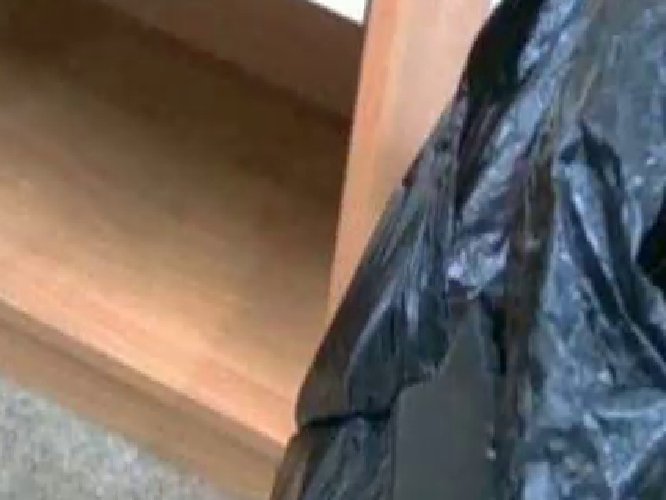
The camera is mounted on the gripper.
Between point (274, 112) and point (186, 340), the object deeper in the scene is point (274, 112).
The camera is separated from point (341, 458) by 145 millimeters.
Taking point (128, 428) as the reference, point (341, 142) is farther away by 162 millimeters.
